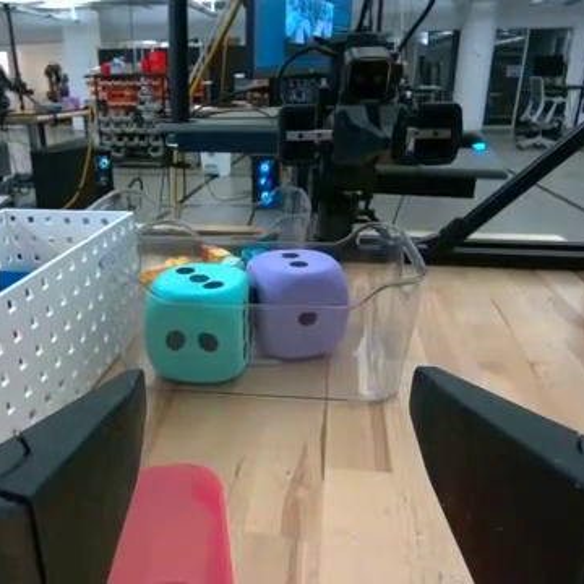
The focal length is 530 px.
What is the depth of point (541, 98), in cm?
366.5
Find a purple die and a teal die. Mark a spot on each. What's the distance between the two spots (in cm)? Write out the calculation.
Purple die: pixel (299, 304), depth: about 45.6 cm
Teal die: pixel (197, 322), depth: about 41.7 cm
Difference across the image: about 8.7 cm
Depth difference = 45.6 - 41.7 = 3.9 cm
Distance = sqrt(difference across the image^2 + depth difference^2) = sqrt(8.7^2 + 3.9^2) = 9.5 cm
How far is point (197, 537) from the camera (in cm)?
24.7
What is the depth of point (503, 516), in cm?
7.6
